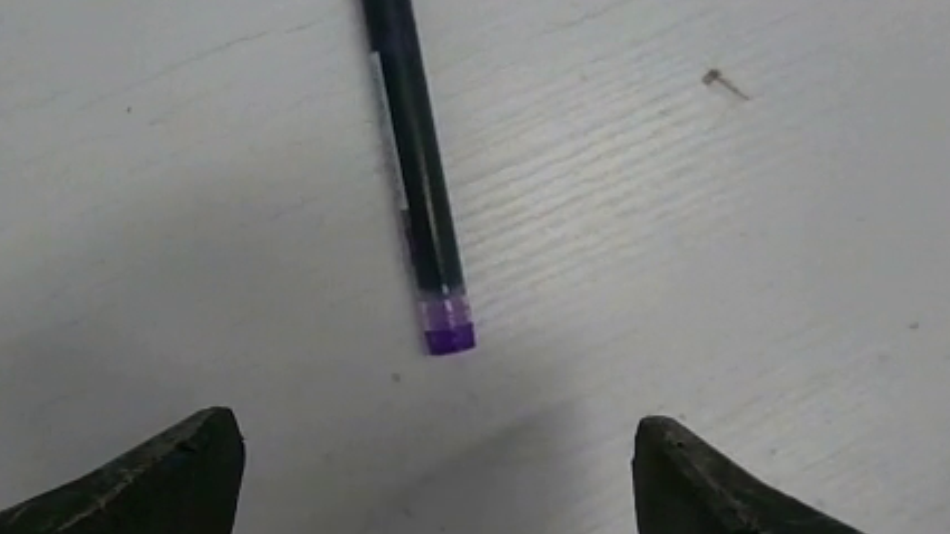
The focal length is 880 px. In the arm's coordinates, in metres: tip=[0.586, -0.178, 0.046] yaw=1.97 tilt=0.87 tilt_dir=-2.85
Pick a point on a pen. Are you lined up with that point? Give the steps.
Pen: pixel (432, 206)
Where the gripper would land, going straight down: (420, 418)
Gap right in the image ≈ 0.001 m
Gap up in the image ≈ 0.041 m
Image right, in the arm's axes = (cos(yaw), sin(yaw)) = (cos(1.97), sin(1.97)) = (-0.389, 0.921)
Image up, in the arm's axes = (-sin(yaw), cos(yaw)) = (-0.921, -0.389)
Move = gap right × image right + gap up × image up = 0.001 × (-0.389, 0.921) + 0.041 × (-0.921, -0.389) = (-0.038, -0.015) m
Target = tip + move = (0.586, -0.178) + (-0.038, -0.015) = (0.548, -0.193) m
Length of the move = √((-0.038)² + (-0.015)²) = 0.041 m
Lined up (within 0.02 m)? 0.041 ≥ 0.02, so no
